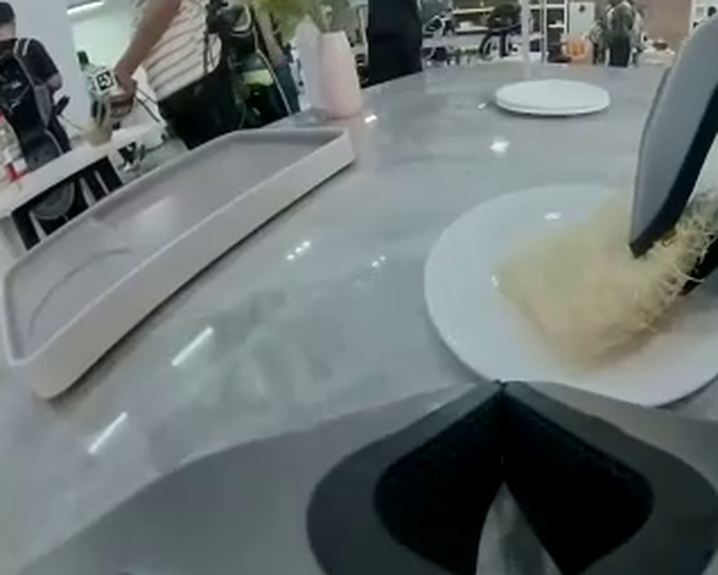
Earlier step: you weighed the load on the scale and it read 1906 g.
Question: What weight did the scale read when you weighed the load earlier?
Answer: 1906 g

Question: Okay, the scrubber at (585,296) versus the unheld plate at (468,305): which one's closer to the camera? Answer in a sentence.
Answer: It's the scrubber.

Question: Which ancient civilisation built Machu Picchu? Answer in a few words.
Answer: The Inca

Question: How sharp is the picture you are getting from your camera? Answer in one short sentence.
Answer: The picture is somewhat soft and blurry, especially in the background.

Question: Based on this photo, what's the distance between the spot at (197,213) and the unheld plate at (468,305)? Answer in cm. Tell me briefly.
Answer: Around 25.5 centimeters.

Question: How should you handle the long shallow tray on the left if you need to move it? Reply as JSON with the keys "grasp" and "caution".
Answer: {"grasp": "grip it firmly by its raised rim", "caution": "keep it level and move it slowly so it does not tip or knock other things"}

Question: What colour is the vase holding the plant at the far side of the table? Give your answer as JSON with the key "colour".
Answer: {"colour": "pink"}

